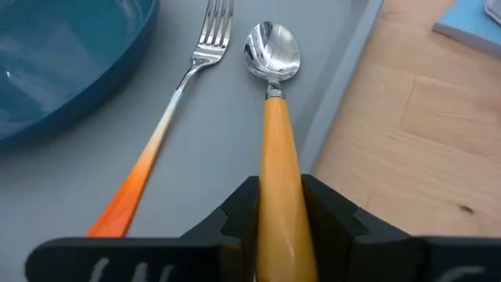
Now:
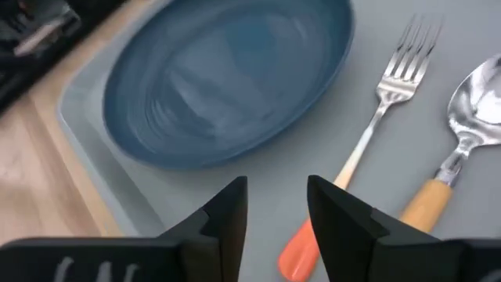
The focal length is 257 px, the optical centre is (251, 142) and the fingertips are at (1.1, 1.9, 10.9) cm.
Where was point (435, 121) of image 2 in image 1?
[237, 76]
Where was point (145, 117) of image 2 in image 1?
out of view
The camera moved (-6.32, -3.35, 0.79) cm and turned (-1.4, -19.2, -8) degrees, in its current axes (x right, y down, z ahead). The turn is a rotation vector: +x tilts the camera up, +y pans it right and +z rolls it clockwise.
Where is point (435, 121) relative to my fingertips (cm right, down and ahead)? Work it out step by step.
Same point in image 1: (237, 76)
Lens distortion: small
Without the rotation = (237, 76) rotated by (1.4, 19.2, 8) degrees = (336, 71)
Shift in x = 336 − 435 = -99 px
Pixels from centre = 336 − 251 = 85 px
Depth = (focal length × move right − pixels from centre × move ahead) / shift = (257 × (-6.32) − 85 × 0.79) / (-99) = (-1624.24 − 67.15) / (-99) = -1691.39 / (-99) = 17.1 cm
Right of the camera ≈ 12.4 cm
Down from the camera ≈ -1.4 cm
Offset = (right, down, depth) − fingertips = (12.4, -1.4, 17.1) − (1.1, 1.9, 10.9) = (11.3, -3.3, 6.2) cm
Between the fingers? no
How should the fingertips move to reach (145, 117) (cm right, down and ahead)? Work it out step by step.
Same point in image 1: out of view, so can't triangulate
Depth by eye ≈ 25.8 cm
Right of the camera ≈ -10.8 cm
Down from the camera ≈ -2.6 cm
Offset = (right, down, depth) − fingertips = (-10.8, -2.6, 25.8) − (1.1, 1.9, 10.9) = (-11.9, -4.5, 14.9) cm
Between the fingers? no
